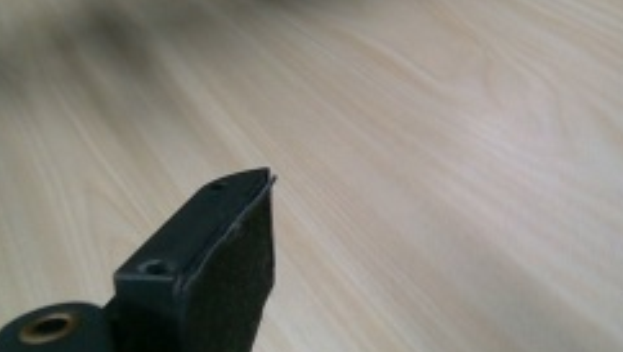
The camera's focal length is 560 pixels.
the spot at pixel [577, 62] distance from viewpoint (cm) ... 23.0
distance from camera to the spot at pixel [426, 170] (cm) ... 23.4
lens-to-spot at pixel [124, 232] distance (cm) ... 28.5
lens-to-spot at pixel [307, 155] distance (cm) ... 26.5
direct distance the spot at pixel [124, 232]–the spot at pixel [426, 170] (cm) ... 14.8
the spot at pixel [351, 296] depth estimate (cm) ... 21.7
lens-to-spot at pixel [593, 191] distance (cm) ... 19.7
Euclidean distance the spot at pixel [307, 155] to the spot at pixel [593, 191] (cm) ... 12.7
